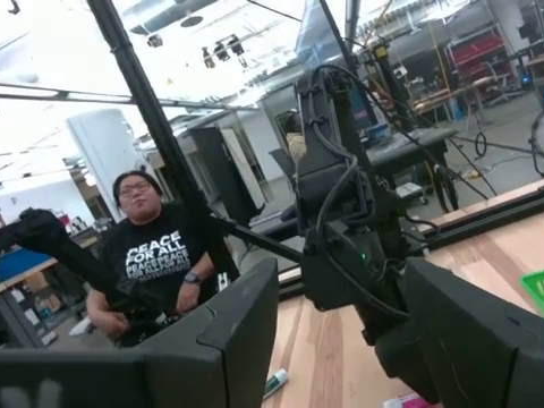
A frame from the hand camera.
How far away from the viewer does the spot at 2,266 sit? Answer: Approx. 120.5 inches.
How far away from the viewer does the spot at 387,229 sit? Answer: Approx. 29.0 inches.
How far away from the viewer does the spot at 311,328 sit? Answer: Approx. 25.3 inches.
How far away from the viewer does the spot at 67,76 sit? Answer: Approx. 145.8 inches.
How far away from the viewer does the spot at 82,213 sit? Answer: Approx. 165.6 inches.
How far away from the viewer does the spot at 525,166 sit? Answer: Approx. 126.2 inches.
